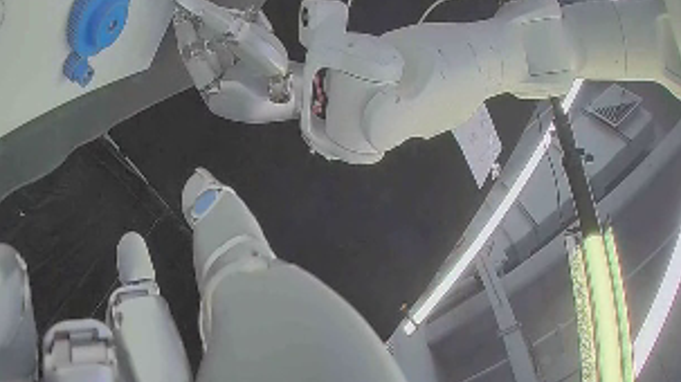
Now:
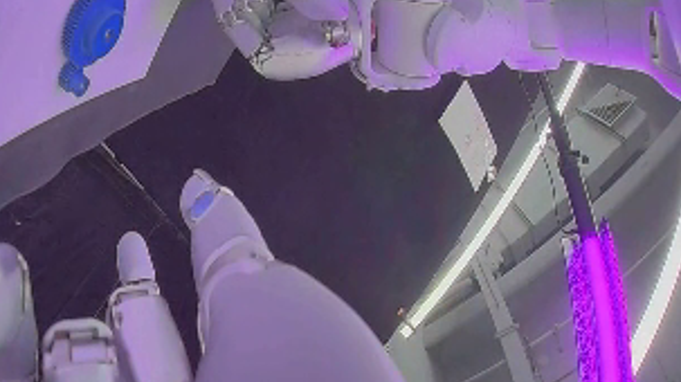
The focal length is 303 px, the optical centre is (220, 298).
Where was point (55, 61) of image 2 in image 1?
[59, 51]
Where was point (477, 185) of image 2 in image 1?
[482, 182]
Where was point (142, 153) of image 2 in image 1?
[147, 144]
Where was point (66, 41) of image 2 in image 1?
[71, 31]
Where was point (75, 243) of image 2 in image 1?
[78, 235]
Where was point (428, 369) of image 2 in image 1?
[430, 367]
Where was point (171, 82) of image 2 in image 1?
[174, 75]
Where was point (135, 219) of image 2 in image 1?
[139, 212]
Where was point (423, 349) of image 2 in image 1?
[426, 346]
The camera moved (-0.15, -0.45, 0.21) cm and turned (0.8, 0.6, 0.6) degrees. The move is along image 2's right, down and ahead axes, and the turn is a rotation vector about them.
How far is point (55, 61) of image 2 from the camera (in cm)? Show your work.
Match in image 1: (59, 51)
Lens distortion: too large to triangulate
Depth ≈ 18.6 cm
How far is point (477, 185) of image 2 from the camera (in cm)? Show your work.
Match in image 1: (482, 182)
Lens distortion: too large to triangulate
Depth ≈ 87.5 cm
